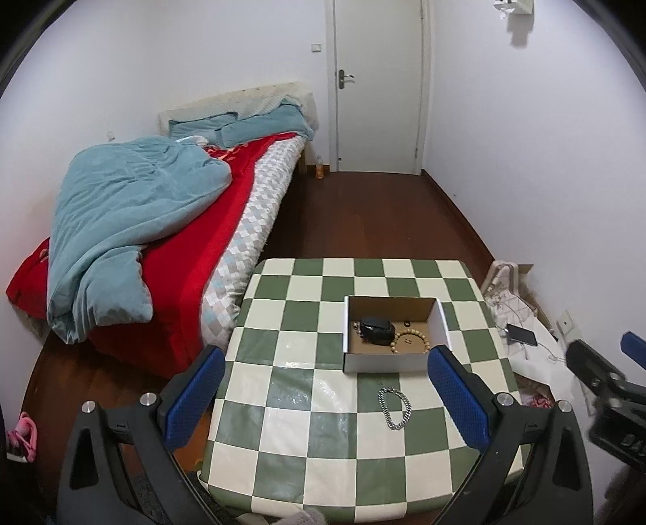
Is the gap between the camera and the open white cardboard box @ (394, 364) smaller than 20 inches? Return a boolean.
True

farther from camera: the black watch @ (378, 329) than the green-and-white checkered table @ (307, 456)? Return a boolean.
True

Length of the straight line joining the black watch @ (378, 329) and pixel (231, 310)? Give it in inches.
About 12.6 inches

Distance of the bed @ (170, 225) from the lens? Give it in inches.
About 24.2 inches

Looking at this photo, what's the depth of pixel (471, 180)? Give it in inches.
About 53.4 inches

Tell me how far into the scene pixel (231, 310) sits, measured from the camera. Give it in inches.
About 20.5 inches

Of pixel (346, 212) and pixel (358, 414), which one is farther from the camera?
Pixel (346, 212)

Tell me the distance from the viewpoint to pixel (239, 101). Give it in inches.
About 68.1 inches

